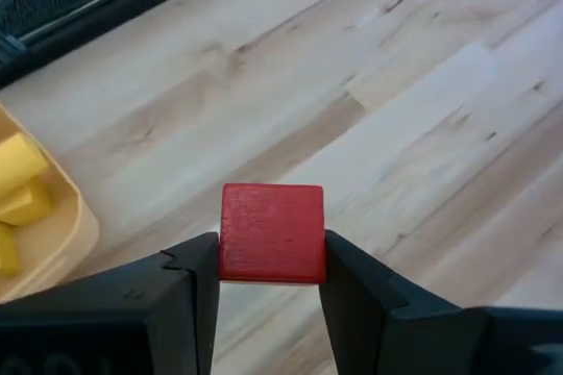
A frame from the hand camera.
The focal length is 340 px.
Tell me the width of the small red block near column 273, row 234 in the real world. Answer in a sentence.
That'd be about 0.03 meters.
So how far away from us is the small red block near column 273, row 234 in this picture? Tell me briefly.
Approximately 0.10 meters.
